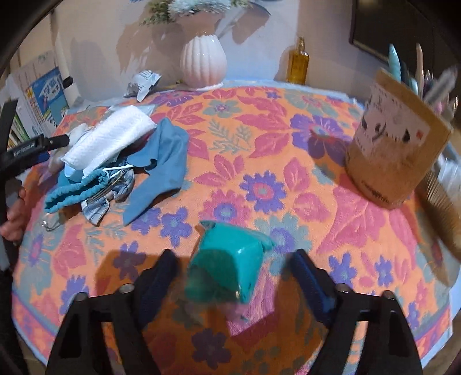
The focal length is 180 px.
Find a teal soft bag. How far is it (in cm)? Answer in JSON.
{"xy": [224, 266], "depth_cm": 8.9}
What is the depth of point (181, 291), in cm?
10.4
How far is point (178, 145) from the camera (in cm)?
15.6
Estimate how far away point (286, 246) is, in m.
0.121
